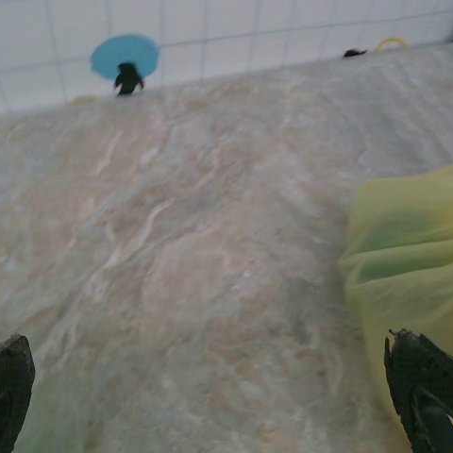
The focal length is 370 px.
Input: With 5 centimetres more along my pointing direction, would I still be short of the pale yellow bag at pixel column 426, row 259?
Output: yep
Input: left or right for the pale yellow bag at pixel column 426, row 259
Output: right
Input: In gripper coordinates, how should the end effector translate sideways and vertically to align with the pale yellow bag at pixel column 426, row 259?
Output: 12.5 centimetres to the right, then 3.9 centimetres down
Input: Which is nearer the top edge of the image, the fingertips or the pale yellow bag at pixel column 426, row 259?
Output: the pale yellow bag at pixel column 426, row 259
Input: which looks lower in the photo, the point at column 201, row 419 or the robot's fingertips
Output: the point at column 201, row 419
